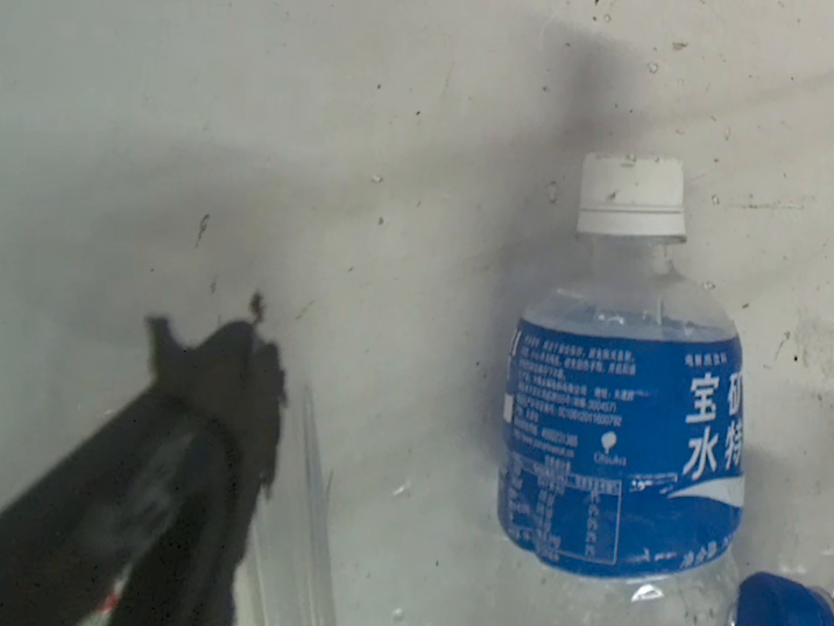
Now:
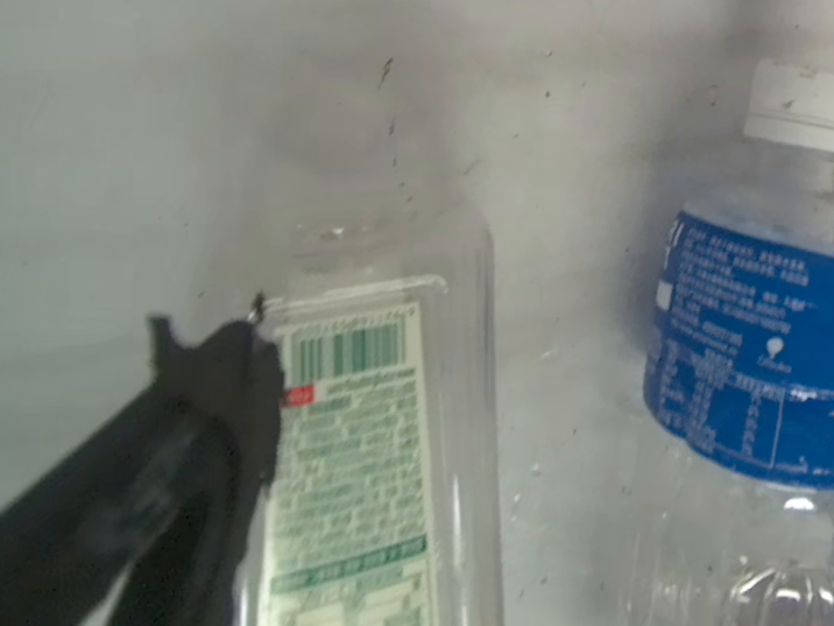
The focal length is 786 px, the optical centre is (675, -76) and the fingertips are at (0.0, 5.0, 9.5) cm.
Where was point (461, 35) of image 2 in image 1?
[284, 176]
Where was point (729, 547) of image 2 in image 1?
out of view
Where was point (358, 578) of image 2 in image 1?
out of view
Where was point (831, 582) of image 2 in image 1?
out of view
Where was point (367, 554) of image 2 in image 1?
out of view
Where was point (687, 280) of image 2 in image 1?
[525, 388]
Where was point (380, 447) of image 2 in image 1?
out of view
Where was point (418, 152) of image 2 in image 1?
[244, 305]
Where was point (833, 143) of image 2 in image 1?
[659, 226]
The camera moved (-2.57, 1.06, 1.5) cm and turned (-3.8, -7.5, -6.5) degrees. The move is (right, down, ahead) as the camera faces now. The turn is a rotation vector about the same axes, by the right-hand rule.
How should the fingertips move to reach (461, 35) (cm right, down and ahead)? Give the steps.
Match in image 1: (284, 176)
Lens distortion: small
Corrected for the turn = (284, 176) rotated by (3.8, 7.5, 6.5) degrees = (389, 71)
Shift in x = 389 − 461 = -72 px
Pixels from centre = 389 − 675 = -286 px
Depth = (focal length × move right − pixels from centre × move ahead) ÷ shift = (786 × (-2.57) − (-286) × 1.5) ÷ (-72) = (-2020.02 − (-429)) ÷ (-72) = -1591.02 ÷ (-72) = 22.1 cm
Right of the camera ≈ -6.0 cm
Down from the camera ≈ 2.9 cm
From the fingertips = (right, down, depth) − fingertips = (-6.0, 2.9, 22.1) − (0.0, 5.0, 9.5) = (-6.0, -2.1, 12.6) cm
Between the fingers? no
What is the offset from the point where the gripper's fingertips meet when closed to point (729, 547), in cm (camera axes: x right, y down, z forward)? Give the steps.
Match in image 1: out of view, so can't triangulate
Depth ≈ 17.7 cm
Right of the camera ≈ 1.2 cm
Down from the camera ≈ 13.2 cm
From the fingertips = (right, down, depth) − fingertips = (1.2, 13.2, 17.7) − (0.0, 5.0, 9.5) = (1.2, 8.2, 8.2) cm
Between the fingers? no
